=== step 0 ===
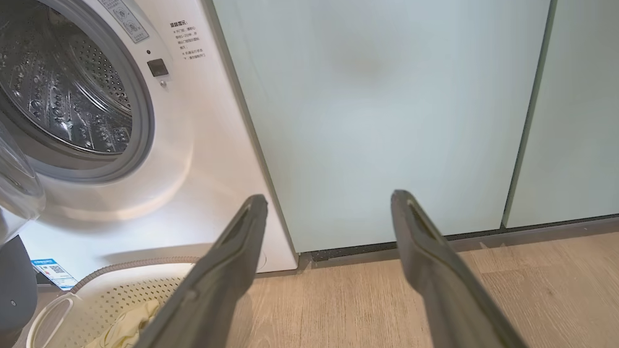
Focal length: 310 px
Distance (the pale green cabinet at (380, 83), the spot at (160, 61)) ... 0.311 meters
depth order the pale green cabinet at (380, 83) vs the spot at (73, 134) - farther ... the spot at (73, 134)
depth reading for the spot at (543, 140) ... 0.466 meters
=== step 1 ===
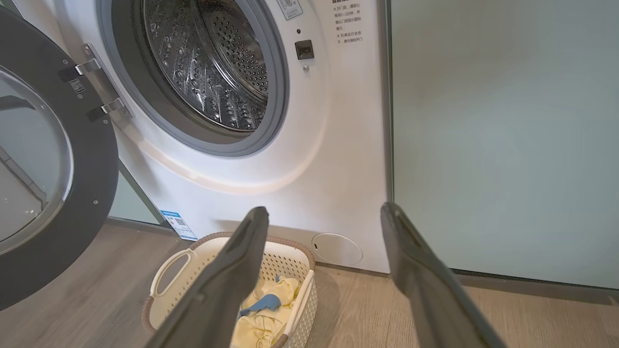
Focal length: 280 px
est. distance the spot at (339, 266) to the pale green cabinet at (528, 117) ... 0.489 meters
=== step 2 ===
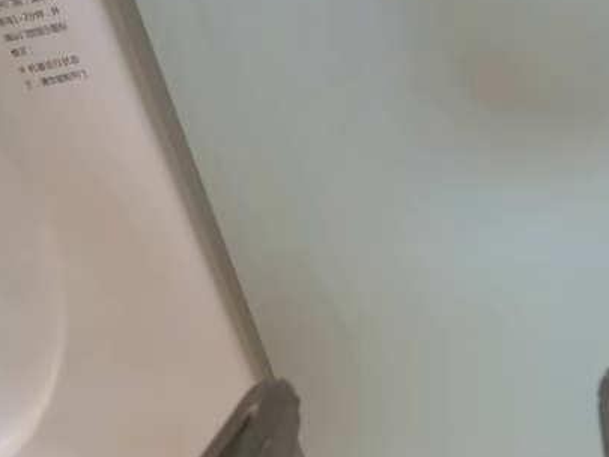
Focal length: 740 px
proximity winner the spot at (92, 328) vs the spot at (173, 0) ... the spot at (173, 0)
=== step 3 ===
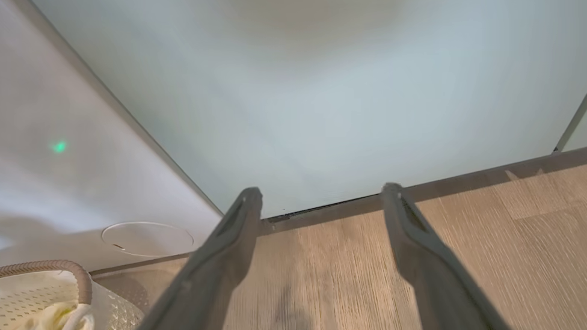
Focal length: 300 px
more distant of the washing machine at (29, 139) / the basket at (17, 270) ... the basket
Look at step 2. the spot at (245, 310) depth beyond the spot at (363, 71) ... 0.090 meters
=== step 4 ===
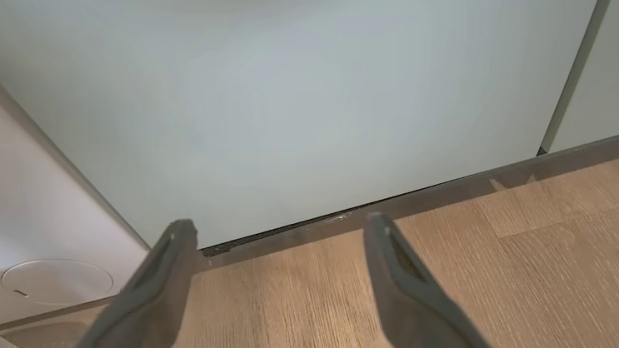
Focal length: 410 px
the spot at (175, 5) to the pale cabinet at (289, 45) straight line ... 0.078 meters
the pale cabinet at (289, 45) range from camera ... 0.276 meters
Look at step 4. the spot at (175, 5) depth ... 0.236 meters
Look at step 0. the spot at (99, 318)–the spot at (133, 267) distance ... 0.124 meters
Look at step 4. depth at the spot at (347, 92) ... 0.320 meters
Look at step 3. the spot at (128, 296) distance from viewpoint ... 0.476 meters
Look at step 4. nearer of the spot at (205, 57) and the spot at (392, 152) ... the spot at (205, 57)
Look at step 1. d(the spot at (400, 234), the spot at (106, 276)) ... 0.998 meters
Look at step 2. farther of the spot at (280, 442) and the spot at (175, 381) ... the spot at (175, 381)
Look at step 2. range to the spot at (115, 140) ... 0.376 meters
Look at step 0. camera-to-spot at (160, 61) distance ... 0.429 meters
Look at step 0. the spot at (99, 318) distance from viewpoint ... 0.627 meters
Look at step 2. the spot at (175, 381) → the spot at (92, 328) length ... 0.054 meters
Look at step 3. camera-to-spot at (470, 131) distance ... 0.295 meters
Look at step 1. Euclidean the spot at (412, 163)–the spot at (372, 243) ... 0.207 meters
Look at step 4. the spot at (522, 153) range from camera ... 0.442 meters
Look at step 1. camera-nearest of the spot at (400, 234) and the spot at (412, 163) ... the spot at (400, 234)
